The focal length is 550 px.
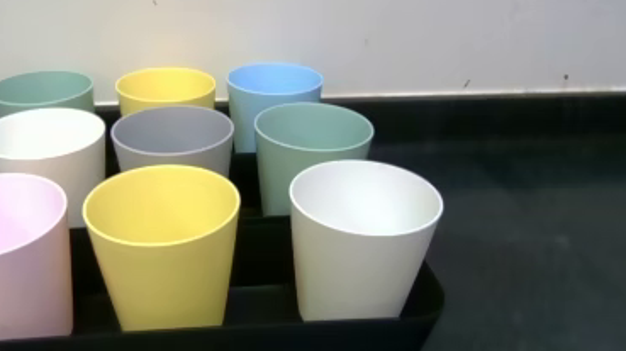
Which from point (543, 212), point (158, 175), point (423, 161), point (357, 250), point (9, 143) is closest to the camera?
point (357, 250)

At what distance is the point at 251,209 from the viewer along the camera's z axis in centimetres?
38.7

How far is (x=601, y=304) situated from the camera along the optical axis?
0.355 m

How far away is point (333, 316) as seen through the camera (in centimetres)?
27.8

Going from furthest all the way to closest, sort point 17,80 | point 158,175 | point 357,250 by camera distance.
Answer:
point 17,80 → point 158,175 → point 357,250

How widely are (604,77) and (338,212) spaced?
1.245 ft

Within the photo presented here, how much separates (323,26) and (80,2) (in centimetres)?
19.2

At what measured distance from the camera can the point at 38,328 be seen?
0.249 m

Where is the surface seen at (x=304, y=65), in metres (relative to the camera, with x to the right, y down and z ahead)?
(-0.009, -0.092, 0.476)

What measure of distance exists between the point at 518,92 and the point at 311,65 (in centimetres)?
20.0

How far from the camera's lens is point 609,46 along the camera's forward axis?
546 mm

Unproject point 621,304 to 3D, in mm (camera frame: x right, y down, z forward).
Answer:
(188, 80, 357)

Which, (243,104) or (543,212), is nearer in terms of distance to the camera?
(243,104)

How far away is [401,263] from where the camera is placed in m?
0.259

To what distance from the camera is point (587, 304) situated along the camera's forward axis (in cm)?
35.4

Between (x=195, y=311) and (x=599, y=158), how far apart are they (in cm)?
43.1

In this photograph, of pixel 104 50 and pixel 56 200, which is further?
pixel 104 50

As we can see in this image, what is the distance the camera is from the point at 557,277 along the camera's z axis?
373 millimetres

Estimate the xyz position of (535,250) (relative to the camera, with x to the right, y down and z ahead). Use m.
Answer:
(0.152, 0.053, 0.398)

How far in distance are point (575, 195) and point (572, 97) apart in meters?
0.116

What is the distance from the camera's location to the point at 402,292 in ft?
0.900

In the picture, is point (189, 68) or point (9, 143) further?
point (189, 68)

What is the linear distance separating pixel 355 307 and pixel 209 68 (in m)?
0.264
